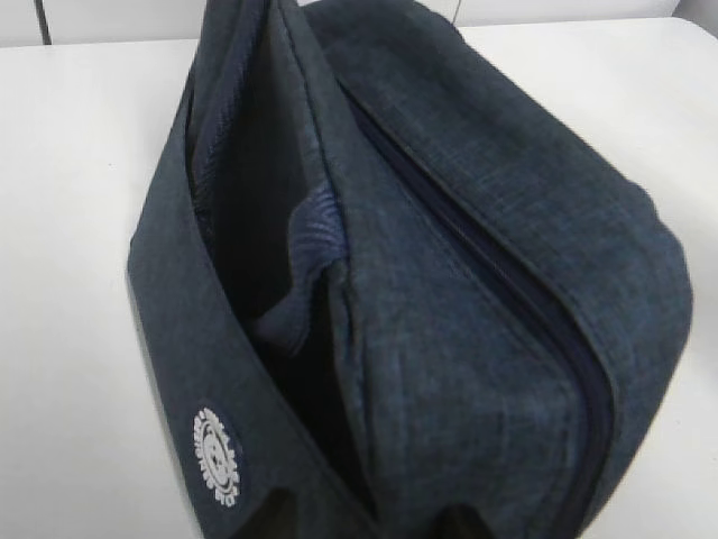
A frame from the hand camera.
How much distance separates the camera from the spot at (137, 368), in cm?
It's roughly 25.7 centimeters from the lens.
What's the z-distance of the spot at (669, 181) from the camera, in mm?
About 435 millimeters.
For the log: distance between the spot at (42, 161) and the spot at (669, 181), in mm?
It's about 450 millimeters.
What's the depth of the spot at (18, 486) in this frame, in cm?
Looks like 21.2 centimeters.
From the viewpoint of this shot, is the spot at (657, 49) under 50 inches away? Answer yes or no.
Yes.
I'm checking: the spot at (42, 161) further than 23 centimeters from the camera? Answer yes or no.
Yes.
